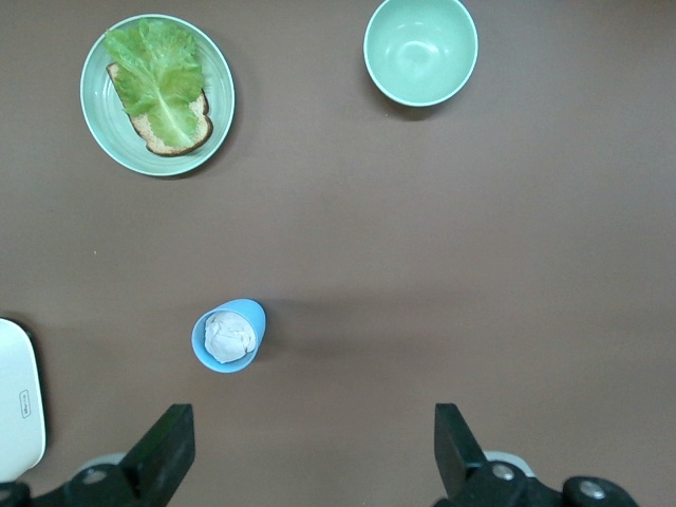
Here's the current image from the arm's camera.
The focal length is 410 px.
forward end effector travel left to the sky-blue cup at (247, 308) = 35.2 centimetres
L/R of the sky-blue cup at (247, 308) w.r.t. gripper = left
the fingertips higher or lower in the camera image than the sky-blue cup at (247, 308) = lower
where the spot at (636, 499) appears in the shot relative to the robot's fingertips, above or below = below
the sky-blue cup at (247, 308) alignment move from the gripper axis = left 10.9 centimetres, down 3.3 centimetres
